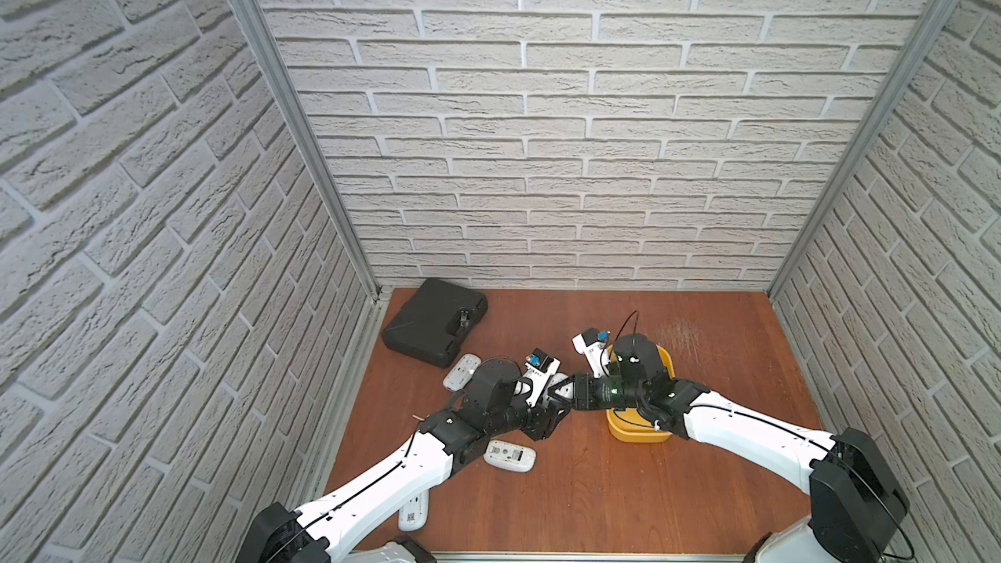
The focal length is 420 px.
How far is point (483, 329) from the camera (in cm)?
114.3
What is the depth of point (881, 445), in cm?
85.8
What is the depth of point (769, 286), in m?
1.25
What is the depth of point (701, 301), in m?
1.22
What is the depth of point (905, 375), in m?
0.80
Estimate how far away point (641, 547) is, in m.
0.80
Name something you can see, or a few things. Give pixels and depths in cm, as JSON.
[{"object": "black carrying case", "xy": [430, 326], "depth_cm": 107.0}, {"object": "white mouse", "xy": [414, 517], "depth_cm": 81.5}]
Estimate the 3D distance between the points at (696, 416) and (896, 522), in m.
0.23
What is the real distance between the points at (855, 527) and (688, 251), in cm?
84.5
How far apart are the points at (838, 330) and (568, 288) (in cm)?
69.5
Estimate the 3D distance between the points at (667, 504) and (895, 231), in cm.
70.7
